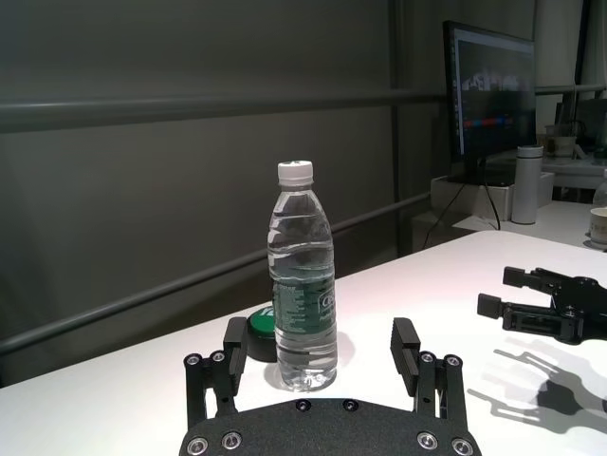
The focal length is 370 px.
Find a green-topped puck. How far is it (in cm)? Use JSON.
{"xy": [260, 323], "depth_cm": 43.8}
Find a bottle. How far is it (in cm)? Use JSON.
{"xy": [300, 241], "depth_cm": 33.2}
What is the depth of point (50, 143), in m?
0.720
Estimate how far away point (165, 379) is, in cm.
40.7
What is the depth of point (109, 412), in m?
0.363
